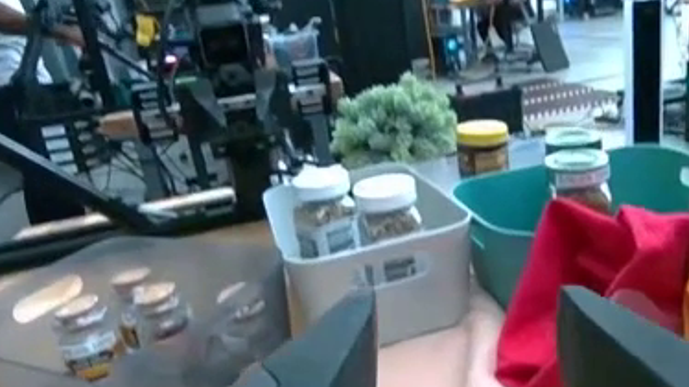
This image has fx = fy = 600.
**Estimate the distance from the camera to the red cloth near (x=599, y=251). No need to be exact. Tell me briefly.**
366 millimetres, roughly.

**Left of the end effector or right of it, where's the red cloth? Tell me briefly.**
I'd say right.

